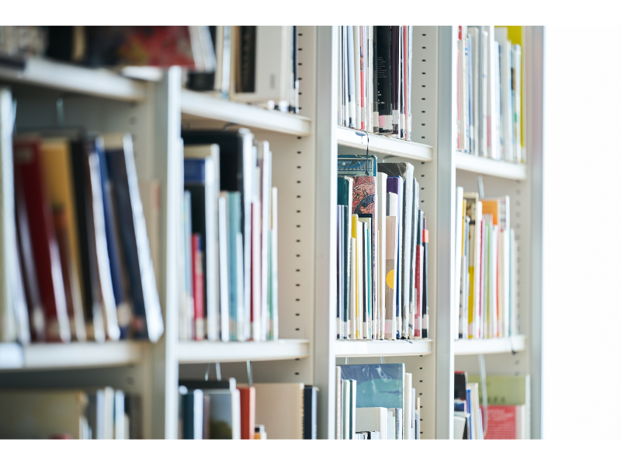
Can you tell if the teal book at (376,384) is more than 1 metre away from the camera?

yes

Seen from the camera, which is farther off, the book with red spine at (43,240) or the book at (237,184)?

That would be the book.

